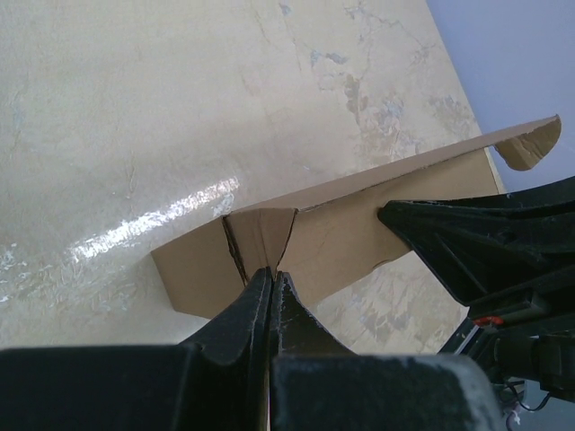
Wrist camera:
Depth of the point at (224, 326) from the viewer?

8.5 cm.

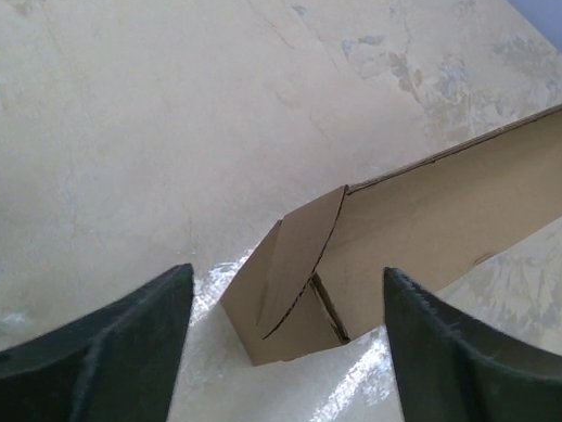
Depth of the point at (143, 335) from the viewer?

10.4 cm.

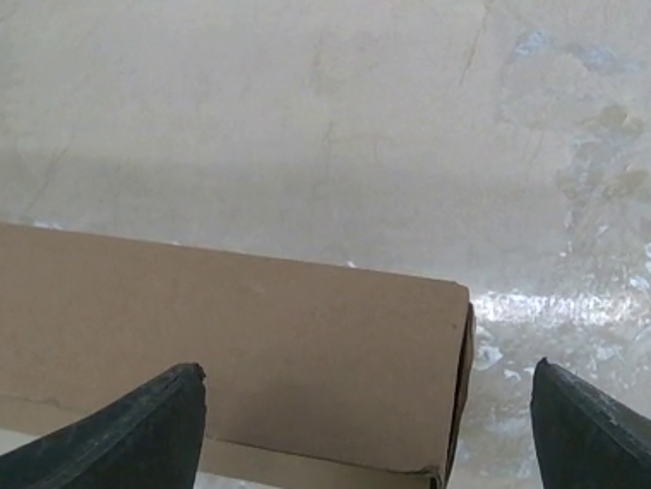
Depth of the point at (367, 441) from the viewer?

16.5 cm.

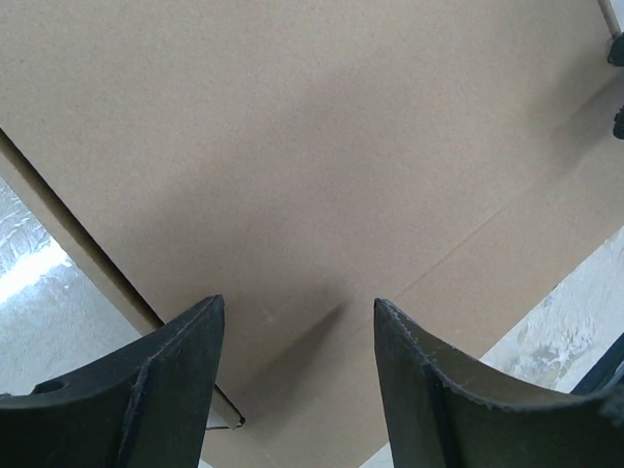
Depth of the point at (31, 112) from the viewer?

12.9 cm.

